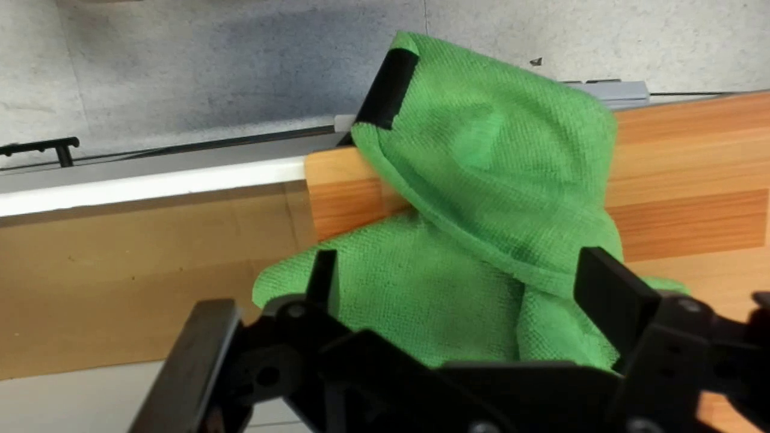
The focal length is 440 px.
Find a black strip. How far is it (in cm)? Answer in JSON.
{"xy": [387, 87], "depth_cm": 23.1}
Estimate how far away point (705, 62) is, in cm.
78.5
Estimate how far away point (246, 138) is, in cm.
83.2
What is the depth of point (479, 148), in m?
0.217
